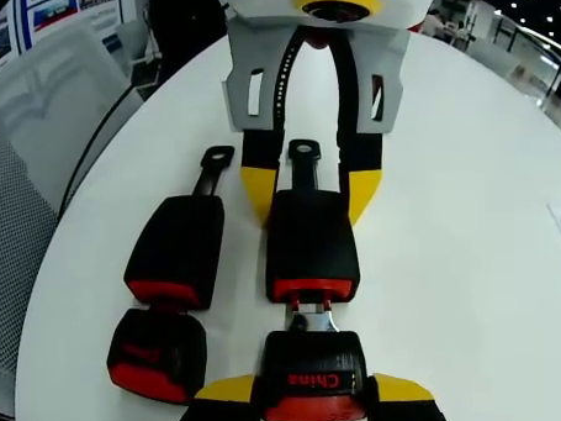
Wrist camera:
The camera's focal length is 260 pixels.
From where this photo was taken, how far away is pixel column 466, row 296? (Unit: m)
0.147m

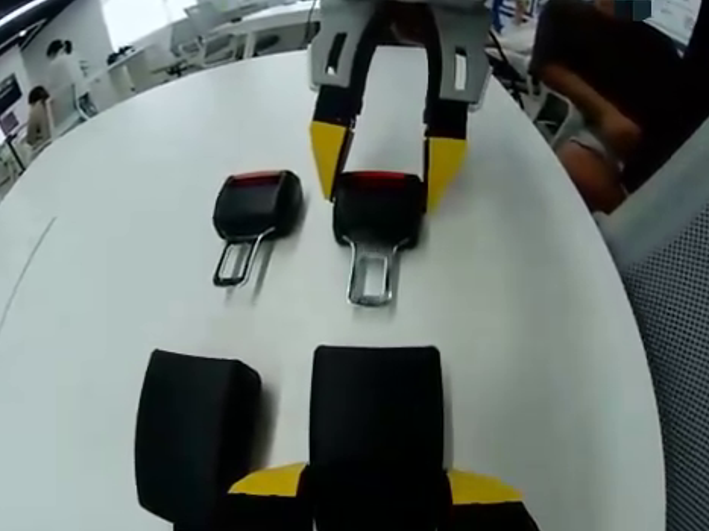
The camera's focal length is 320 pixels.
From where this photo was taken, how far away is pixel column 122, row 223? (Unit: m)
0.232m

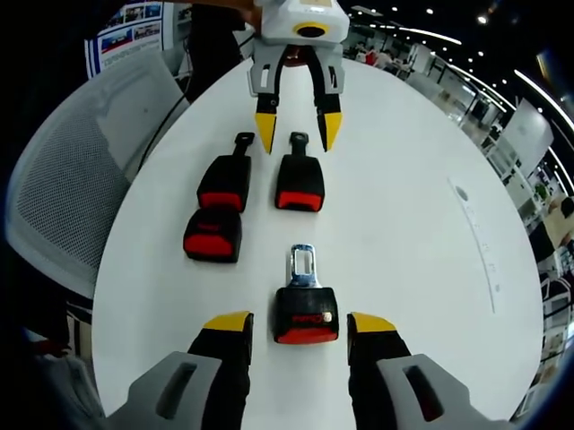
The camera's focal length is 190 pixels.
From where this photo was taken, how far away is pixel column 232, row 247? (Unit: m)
0.157m

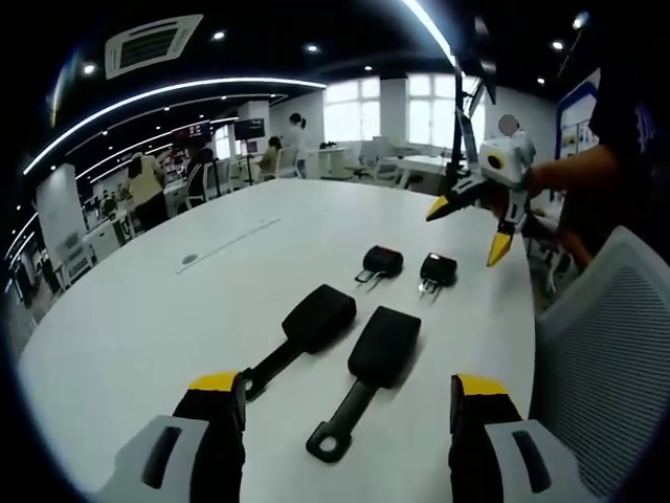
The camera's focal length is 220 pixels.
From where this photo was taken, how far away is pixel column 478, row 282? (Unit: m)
0.304m

